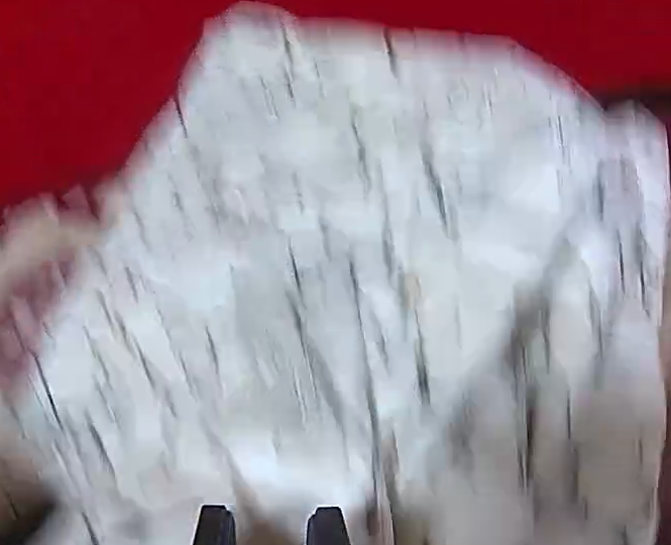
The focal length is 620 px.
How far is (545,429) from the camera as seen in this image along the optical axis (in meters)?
0.14

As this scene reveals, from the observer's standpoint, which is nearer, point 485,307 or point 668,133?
point 485,307

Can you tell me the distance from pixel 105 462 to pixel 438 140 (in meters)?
0.14

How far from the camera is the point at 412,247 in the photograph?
0.17m

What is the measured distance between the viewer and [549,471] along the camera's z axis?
5.45 inches

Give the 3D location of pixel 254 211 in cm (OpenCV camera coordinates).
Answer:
(-2.7, -2.1, 20.8)

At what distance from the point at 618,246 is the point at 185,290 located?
0.455ft

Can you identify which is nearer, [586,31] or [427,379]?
[427,379]

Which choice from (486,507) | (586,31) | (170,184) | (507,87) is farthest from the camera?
(586,31)

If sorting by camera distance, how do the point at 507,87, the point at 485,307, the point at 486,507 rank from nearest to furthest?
the point at 486,507
the point at 485,307
the point at 507,87

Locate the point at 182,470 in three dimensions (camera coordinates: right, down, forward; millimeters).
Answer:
(-40, 52, 154)

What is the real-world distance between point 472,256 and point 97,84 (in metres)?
0.49

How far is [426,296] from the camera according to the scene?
159 millimetres

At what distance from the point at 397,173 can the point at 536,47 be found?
25.8 cm

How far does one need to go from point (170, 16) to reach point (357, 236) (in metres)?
0.41

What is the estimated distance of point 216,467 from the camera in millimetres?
150

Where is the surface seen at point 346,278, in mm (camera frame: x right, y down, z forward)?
(3, 2, 173)

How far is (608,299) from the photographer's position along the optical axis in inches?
6.50

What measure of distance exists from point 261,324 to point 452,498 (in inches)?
2.90

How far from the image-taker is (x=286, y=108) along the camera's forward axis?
237 mm

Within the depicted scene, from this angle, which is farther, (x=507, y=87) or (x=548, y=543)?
(x=507, y=87)

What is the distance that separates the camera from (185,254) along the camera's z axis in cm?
21.1

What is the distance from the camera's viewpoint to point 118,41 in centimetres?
52.0
